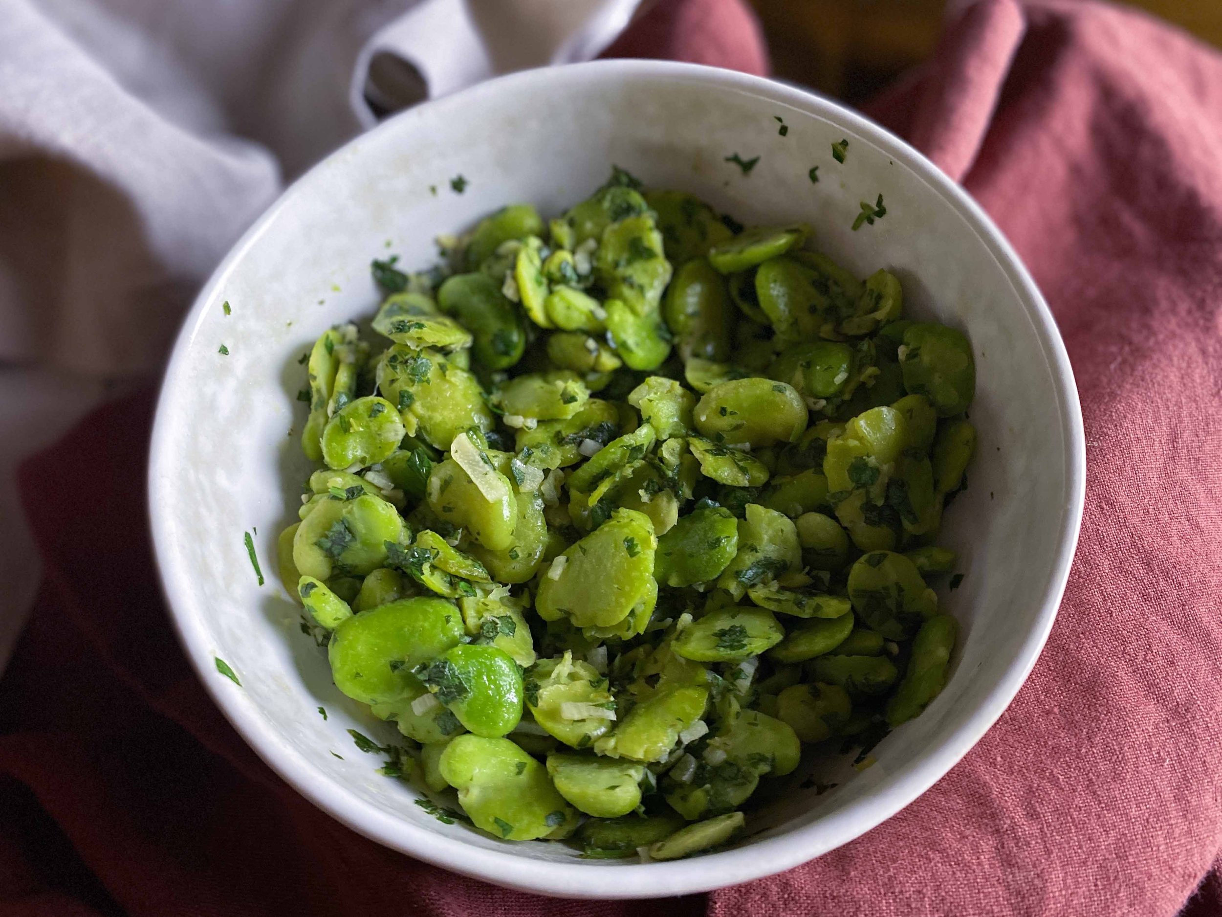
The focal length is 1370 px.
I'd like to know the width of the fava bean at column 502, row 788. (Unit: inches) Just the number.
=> 0.6
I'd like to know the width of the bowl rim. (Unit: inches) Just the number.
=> 5.5
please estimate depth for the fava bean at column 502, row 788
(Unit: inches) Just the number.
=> 9.1
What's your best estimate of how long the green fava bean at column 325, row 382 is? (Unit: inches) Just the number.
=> 1.0
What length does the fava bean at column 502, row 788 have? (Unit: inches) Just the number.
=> 0.9
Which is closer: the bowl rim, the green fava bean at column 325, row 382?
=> bowl rim
